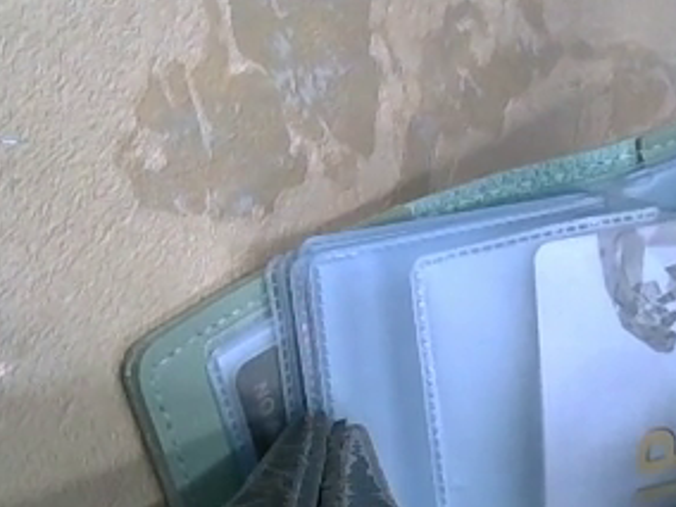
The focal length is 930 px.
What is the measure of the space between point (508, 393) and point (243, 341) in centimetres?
4.4

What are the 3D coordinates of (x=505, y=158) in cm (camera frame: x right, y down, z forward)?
(3.8, -2.1, 20.8)

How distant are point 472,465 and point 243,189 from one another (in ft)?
0.19

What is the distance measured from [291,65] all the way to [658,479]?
0.09m

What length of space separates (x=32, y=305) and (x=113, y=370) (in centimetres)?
1.6

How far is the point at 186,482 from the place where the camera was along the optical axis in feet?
0.45

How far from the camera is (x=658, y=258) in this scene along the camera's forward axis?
147 millimetres

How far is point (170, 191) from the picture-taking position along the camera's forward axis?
0.445ft

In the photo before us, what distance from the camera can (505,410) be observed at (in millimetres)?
151

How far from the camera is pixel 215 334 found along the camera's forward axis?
13.9 cm

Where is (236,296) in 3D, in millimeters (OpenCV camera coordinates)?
(-15, 7, 143)

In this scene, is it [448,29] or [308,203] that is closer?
[308,203]

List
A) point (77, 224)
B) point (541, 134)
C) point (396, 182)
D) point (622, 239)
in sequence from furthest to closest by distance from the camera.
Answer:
1. point (541, 134)
2. point (396, 182)
3. point (622, 239)
4. point (77, 224)

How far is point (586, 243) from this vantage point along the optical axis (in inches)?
5.68

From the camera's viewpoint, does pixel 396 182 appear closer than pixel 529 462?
No

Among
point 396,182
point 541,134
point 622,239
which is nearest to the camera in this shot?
point 622,239

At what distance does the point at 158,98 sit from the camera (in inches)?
5.23

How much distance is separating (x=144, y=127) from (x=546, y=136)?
4.74 inches

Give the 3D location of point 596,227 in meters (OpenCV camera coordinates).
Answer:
(0.041, -0.004, 0.146)

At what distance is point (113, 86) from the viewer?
12.7 centimetres

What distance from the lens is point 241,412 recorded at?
5.61 inches

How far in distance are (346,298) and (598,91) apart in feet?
0.43

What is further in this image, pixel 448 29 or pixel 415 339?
pixel 448 29
